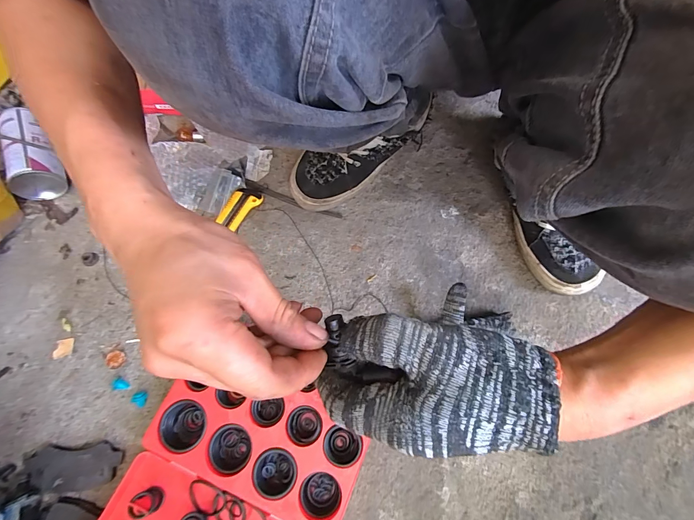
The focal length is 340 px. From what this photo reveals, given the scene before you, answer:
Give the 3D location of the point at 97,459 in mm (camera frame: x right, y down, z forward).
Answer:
(-285, 228, 384)

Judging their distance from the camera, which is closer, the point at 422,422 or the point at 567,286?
the point at 422,422

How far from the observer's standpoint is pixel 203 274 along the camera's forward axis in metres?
0.162

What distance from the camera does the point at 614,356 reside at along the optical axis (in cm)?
16.7

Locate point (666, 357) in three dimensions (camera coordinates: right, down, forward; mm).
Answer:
(148, 45, 156)

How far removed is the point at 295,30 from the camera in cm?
12.7

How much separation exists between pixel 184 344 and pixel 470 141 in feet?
1.702

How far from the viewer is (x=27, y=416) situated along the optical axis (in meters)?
0.415

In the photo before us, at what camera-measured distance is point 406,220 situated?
494 mm

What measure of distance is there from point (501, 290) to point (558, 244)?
9.1 cm

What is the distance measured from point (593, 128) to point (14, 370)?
2.091 feet

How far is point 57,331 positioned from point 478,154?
0.651 meters

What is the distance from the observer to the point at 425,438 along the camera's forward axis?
0.530ft

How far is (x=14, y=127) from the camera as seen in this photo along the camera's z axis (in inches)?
19.48

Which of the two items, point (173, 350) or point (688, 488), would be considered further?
point (688, 488)

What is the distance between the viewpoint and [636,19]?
0.126 metres

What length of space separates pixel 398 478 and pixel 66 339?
18.21 inches

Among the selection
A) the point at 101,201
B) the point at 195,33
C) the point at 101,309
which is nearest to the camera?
the point at 195,33

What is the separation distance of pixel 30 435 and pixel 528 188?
583 millimetres

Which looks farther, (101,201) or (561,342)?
(561,342)

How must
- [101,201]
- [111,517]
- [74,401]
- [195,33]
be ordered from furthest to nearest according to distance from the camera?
1. [74,401]
2. [111,517]
3. [101,201]
4. [195,33]

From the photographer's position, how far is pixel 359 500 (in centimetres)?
38.2

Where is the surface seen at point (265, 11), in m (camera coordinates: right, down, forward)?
(-0.029, -0.088, 0.119)
